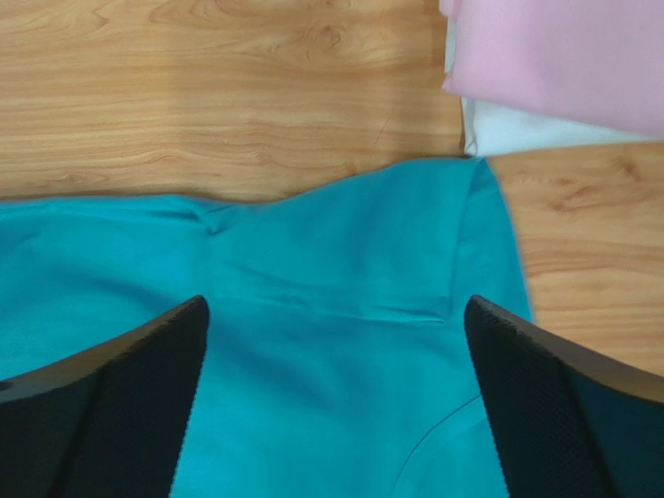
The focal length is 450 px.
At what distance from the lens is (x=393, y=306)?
0.281 meters

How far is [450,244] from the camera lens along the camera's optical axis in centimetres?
26.9

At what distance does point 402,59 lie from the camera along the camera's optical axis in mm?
252

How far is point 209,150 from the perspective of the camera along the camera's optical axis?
0.272 metres

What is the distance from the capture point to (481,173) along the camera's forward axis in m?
0.259

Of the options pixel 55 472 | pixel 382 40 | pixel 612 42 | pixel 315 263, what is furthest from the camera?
pixel 315 263

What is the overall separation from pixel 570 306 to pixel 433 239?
0.097m

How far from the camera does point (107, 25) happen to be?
261mm

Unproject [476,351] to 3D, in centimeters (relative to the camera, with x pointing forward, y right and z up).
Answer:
(13.7, 4.5, -3.2)

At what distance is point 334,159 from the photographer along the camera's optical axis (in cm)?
26.7

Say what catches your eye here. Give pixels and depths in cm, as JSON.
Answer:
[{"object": "folded pink t-shirt", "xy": [631, 63], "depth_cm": 18.8}]

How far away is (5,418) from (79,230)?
0.257 m

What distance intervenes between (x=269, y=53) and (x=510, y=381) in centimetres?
22.3

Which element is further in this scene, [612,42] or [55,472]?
[612,42]

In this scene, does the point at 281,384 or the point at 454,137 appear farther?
the point at 281,384

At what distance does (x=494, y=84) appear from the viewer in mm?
208

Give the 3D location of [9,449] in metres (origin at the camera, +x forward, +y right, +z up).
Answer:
(0.062, -0.044, -0.028)
